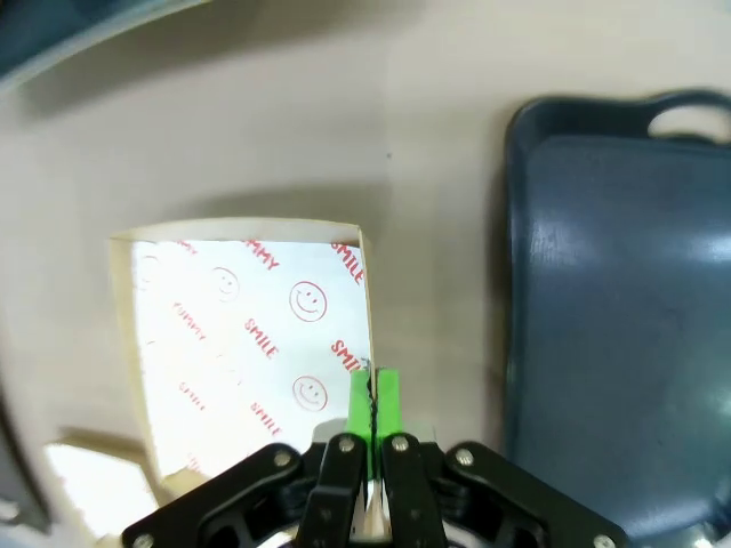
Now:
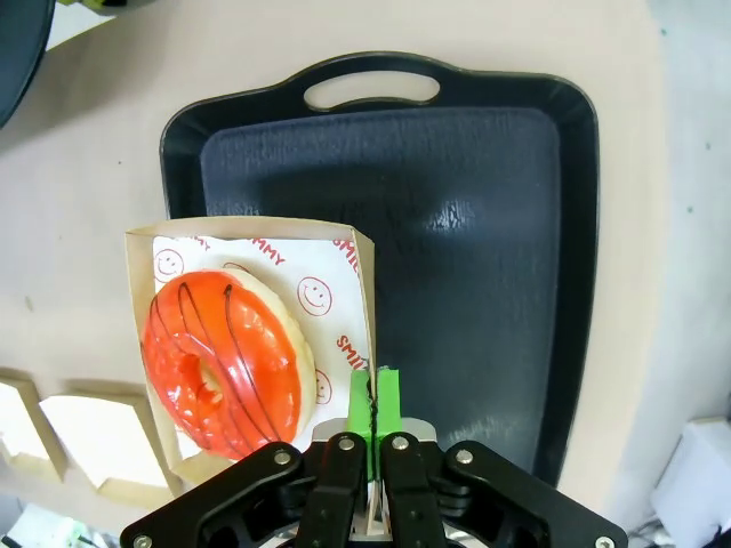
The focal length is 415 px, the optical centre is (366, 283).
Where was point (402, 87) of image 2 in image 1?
[708, 127]
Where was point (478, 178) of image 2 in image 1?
out of view
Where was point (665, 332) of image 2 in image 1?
hidden
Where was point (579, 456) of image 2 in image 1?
out of view
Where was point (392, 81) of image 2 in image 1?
[701, 120]
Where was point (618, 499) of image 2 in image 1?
hidden
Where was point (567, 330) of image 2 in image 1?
out of view
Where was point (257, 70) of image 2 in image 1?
[585, 77]
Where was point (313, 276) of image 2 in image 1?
moved
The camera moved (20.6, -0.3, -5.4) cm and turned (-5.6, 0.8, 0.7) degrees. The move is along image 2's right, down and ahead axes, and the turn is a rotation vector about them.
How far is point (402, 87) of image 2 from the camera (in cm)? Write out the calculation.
In image 1: (708, 127)
Lens distortion: too large to triangulate
Depth by eye ≈ 24.5 cm
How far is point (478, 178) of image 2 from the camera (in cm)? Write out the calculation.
In image 1: out of view, so can't triangulate
Depth by eye ≈ 26.2 cm
